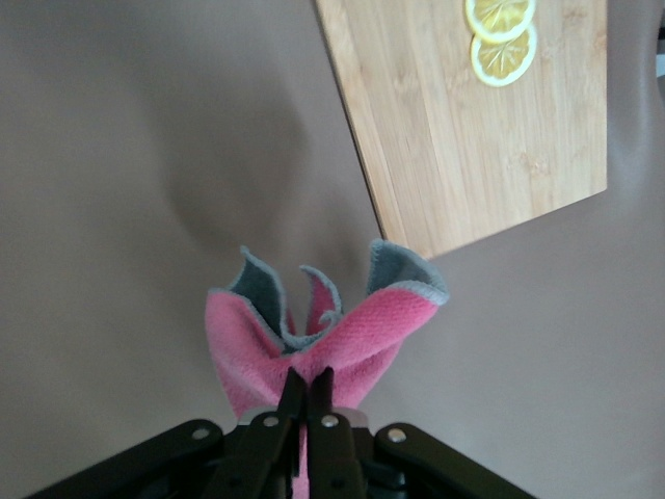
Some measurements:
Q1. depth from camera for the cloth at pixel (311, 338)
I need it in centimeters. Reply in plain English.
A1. The cloth at pixel (311, 338) sits 16.0 centimeters from the camera.

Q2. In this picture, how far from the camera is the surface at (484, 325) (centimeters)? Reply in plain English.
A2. The range from the camera to the surface at (484, 325) is 47.5 centimeters.

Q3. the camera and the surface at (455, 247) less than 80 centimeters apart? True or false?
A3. True

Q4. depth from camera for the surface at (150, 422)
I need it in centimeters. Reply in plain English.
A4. The distance from the camera to the surface at (150, 422) is 43.6 centimeters.

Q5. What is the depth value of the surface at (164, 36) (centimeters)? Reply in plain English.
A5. The distance from the camera to the surface at (164, 36) is 29.9 centimeters.

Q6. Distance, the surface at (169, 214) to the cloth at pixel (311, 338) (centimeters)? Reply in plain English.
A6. The segment joining the surface at (169, 214) and the cloth at pixel (311, 338) has a length of 24.5 centimeters.

